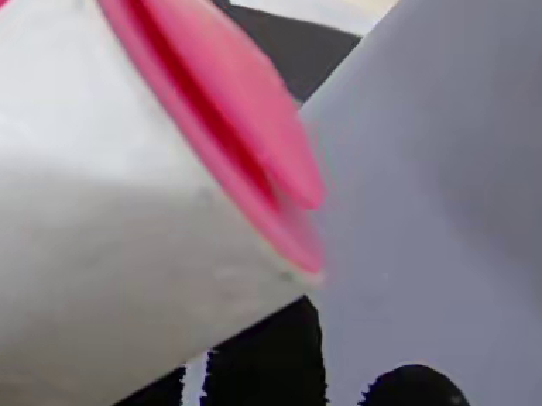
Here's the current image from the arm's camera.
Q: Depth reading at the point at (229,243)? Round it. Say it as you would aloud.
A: Nine centimetres.
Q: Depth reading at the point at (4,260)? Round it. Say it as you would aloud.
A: Eight centimetres.
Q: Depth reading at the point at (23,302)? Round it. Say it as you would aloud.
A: Eight centimetres.
